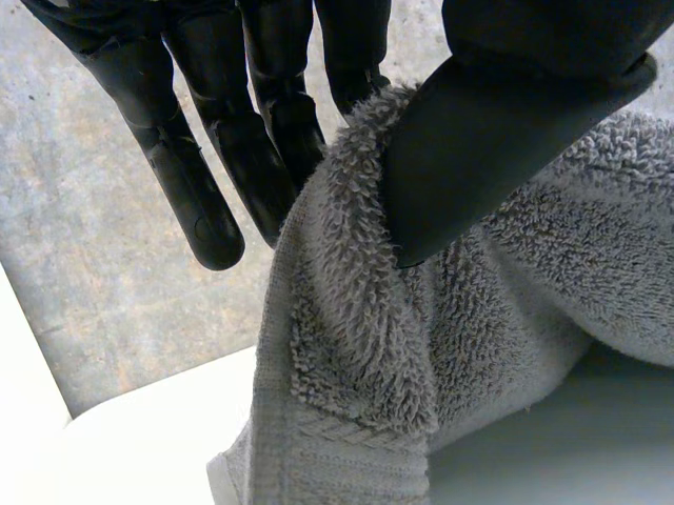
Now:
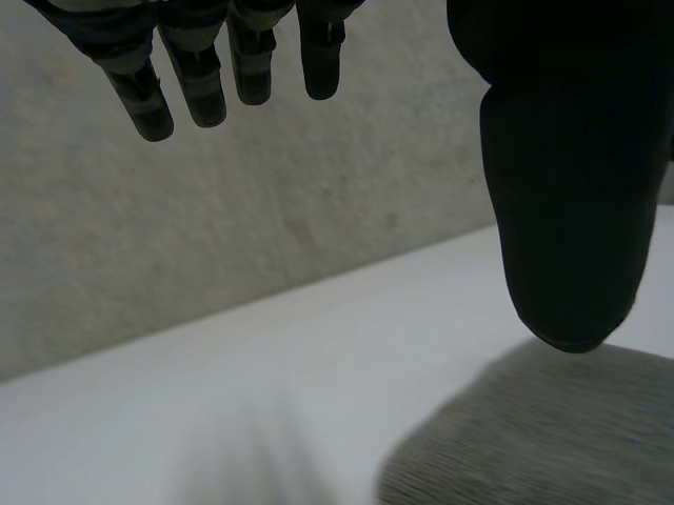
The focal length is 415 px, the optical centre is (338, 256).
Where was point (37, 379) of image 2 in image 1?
[164, 386]
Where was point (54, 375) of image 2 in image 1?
[178, 382]
